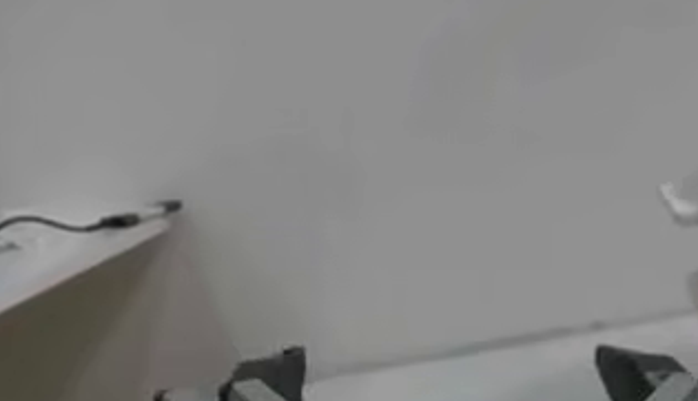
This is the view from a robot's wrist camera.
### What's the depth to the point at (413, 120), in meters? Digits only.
0.734

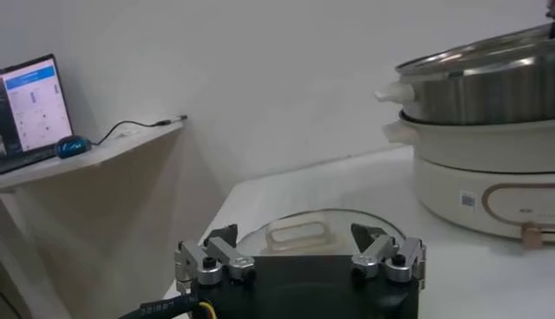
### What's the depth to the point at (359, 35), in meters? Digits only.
0.679

